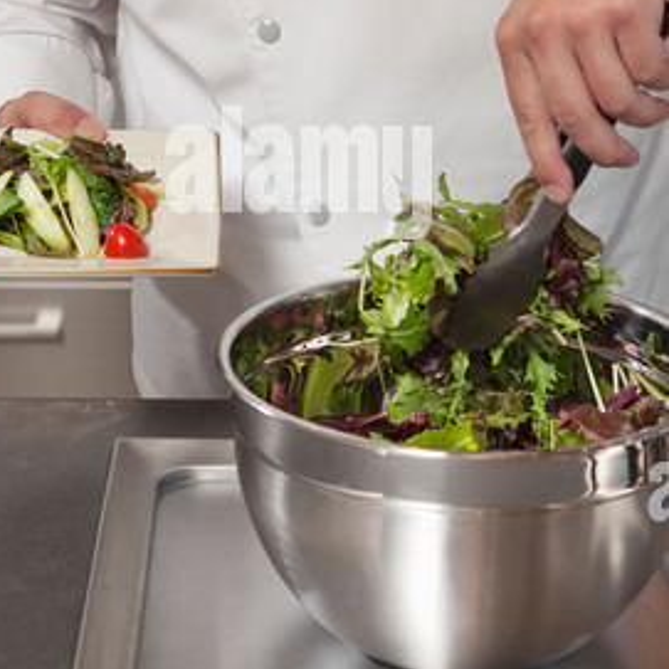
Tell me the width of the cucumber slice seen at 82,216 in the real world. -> about 0.02 m
